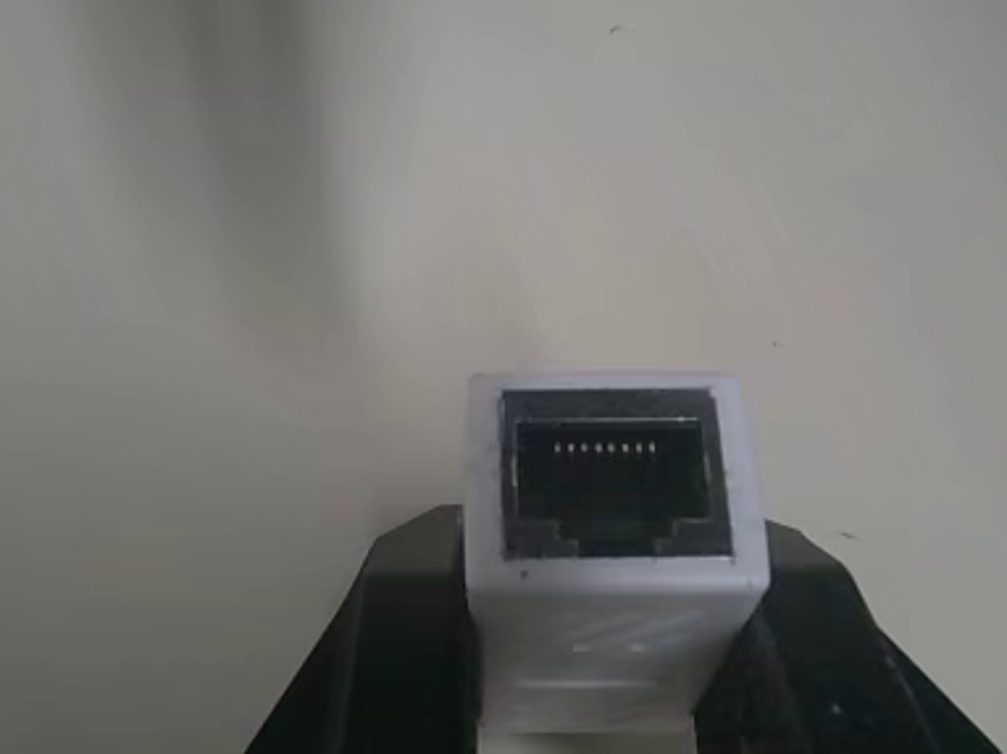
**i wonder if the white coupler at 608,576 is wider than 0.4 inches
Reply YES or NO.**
YES

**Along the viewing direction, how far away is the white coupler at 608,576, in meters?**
Approximately 0.072 meters.

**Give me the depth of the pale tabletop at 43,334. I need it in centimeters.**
It's 10.5 centimeters away.

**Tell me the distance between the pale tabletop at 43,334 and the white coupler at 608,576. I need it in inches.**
Close to 2.6 inches.

